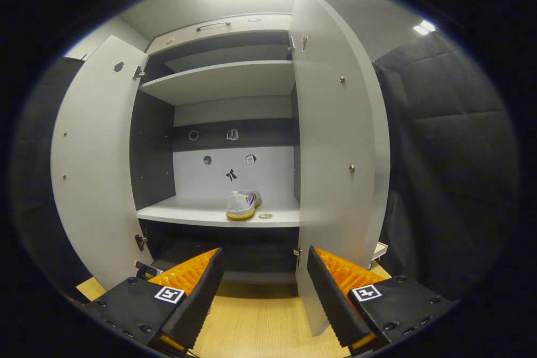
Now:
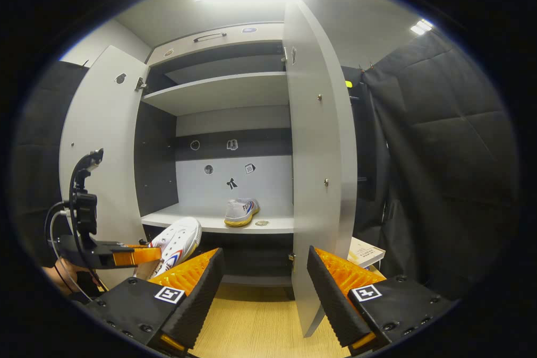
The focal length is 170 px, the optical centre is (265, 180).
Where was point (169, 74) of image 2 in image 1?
[168, 63]
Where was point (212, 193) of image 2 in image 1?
[211, 185]
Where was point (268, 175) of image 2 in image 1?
[270, 166]
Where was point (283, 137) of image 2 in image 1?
[286, 127]
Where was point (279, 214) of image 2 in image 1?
[283, 207]
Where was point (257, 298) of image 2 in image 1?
[259, 295]
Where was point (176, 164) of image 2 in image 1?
[173, 155]
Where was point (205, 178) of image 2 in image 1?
[203, 170]
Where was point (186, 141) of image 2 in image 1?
[184, 131]
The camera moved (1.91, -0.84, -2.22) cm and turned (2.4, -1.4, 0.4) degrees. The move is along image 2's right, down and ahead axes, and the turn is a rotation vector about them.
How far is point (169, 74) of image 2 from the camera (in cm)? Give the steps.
Same point in image 1: (168, 63)
Lens distortion: too large to triangulate
Depth by eye ≈ 44.6 cm
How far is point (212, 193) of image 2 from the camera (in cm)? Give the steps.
Same point in image 1: (211, 185)
Lens distortion: small
Without the rotation = (211, 185) rotated by (-2.4, 1.4, -0.4) degrees = (215, 192)
Disparity in x = 215 - 212 = 3 px, too small to triangulate
Depth by eye ≈ 65.7 cm
